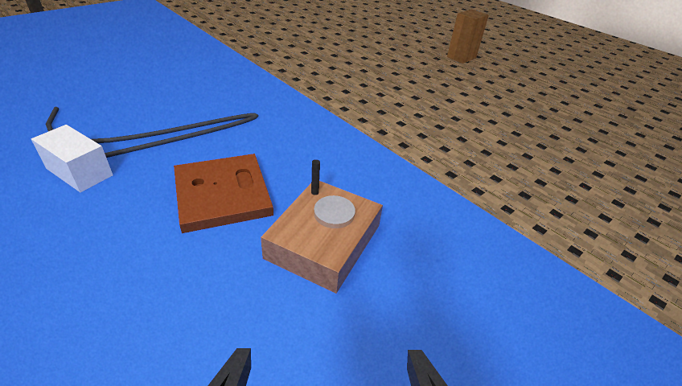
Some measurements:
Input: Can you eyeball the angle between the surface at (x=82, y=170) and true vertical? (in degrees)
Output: 0
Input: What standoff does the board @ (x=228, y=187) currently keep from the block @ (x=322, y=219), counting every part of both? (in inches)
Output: 1.0
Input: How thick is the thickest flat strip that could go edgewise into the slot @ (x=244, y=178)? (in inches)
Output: 0.7
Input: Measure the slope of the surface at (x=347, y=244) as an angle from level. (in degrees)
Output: 0
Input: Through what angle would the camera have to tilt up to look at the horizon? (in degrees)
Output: 41
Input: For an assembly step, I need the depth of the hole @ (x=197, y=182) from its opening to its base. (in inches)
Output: 0.4
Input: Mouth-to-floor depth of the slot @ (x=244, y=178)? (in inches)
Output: 0.2
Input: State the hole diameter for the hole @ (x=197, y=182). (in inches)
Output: 0.6
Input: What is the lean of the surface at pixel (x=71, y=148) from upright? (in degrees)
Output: 90
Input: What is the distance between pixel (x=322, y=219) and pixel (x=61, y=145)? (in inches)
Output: 12.3
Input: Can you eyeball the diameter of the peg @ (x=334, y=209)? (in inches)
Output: 1.7
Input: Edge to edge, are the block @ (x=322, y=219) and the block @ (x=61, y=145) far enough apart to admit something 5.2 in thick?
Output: yes
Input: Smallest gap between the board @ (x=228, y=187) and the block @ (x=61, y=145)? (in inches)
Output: 2.9
